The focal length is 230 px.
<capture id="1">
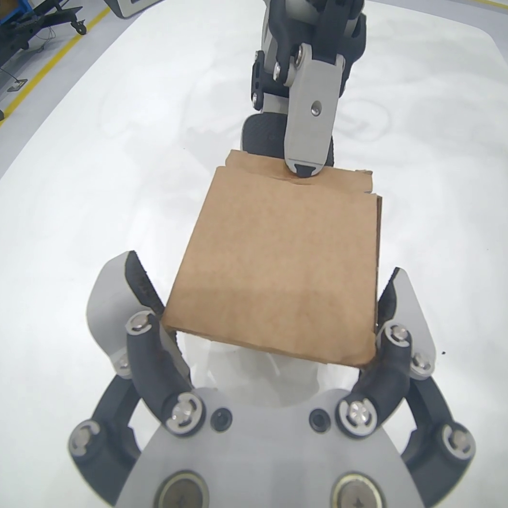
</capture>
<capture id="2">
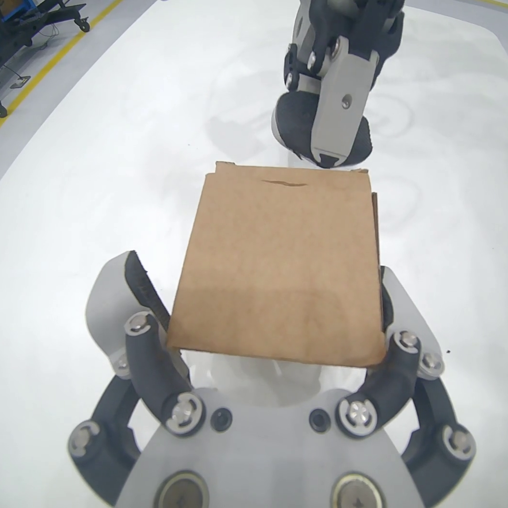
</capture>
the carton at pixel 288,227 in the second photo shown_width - 8 centimetres
